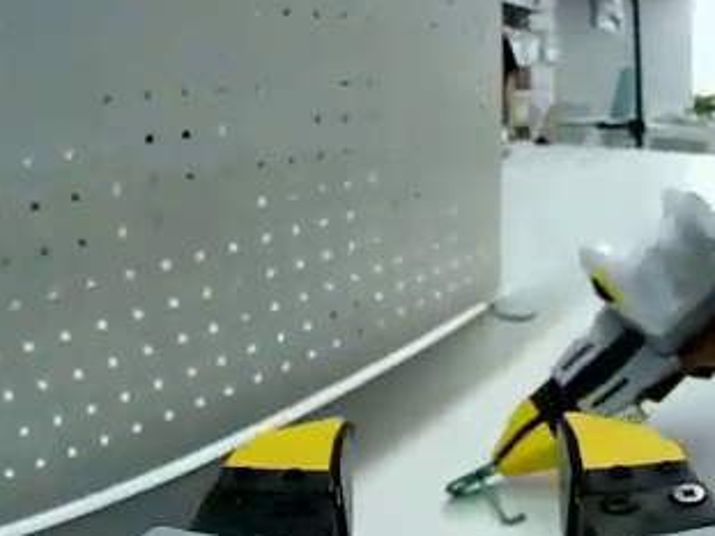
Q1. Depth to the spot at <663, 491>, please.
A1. Roughly 2.5 inches

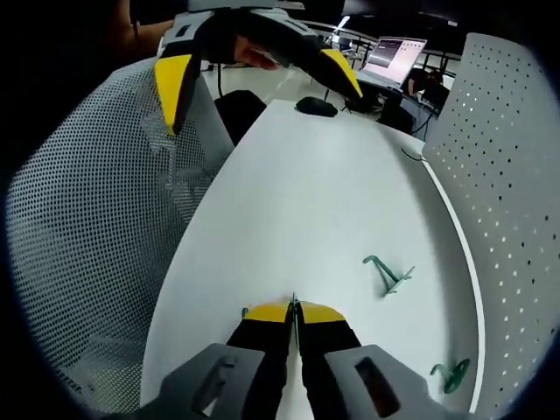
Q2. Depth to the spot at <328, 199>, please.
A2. Roughly 8.3 inches

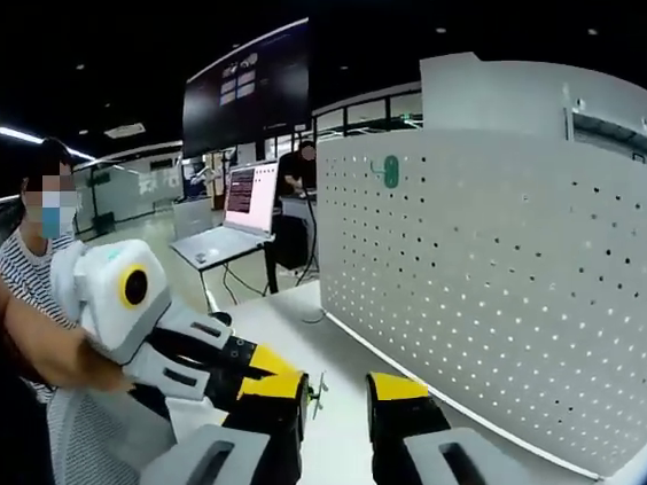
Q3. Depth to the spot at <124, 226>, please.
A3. Roughly 168.5 inches

